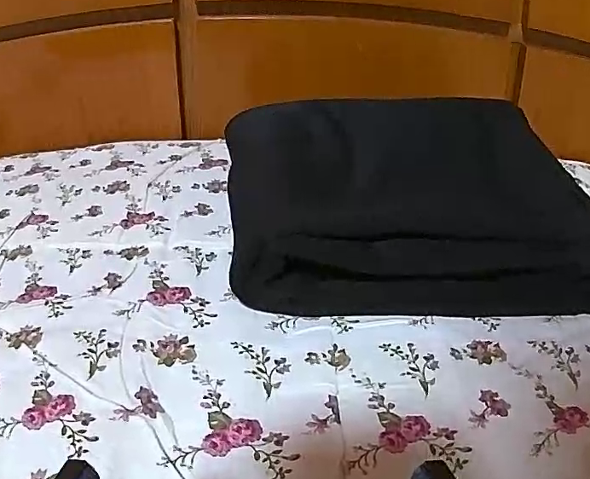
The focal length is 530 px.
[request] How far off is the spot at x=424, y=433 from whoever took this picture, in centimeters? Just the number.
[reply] 25.0
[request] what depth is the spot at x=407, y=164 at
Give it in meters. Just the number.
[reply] 0.411
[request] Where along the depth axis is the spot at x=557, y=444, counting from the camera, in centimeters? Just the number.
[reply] 24.0
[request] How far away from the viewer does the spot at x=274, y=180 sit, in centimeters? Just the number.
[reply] 38.8
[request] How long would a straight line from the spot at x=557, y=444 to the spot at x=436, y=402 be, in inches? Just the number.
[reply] 2.9
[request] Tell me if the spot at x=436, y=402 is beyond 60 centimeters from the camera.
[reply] No
